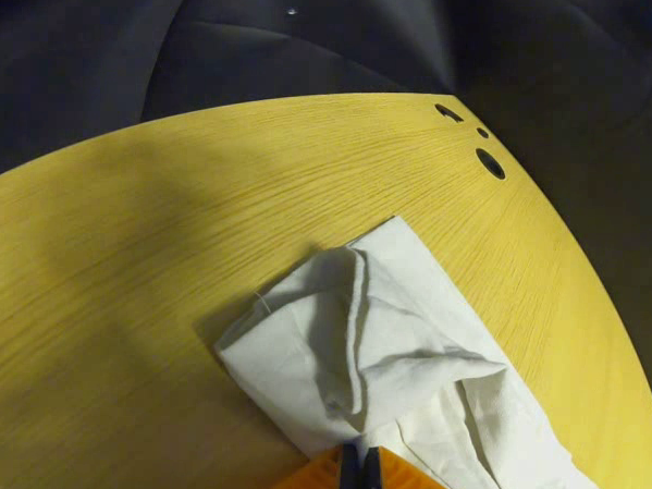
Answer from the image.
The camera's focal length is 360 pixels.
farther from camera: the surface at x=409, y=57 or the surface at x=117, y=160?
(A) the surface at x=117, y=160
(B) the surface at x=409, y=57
(B) the surface at x=409, y=57

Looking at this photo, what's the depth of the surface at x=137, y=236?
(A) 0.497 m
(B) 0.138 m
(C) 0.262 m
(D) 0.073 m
(B) 0.138 m

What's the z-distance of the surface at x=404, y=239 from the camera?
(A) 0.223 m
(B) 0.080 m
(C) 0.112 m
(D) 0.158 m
(A) 0.223 m

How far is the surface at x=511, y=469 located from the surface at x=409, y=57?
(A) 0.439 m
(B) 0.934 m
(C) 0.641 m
(C) 0.641 m

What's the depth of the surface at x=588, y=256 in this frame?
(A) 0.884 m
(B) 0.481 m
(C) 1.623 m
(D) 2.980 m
(B) 0.481 m

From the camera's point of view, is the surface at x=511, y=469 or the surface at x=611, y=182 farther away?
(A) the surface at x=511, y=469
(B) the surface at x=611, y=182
(B) the surface at x=611, y=182

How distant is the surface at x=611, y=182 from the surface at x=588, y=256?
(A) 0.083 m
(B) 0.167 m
(B) 0.167 m

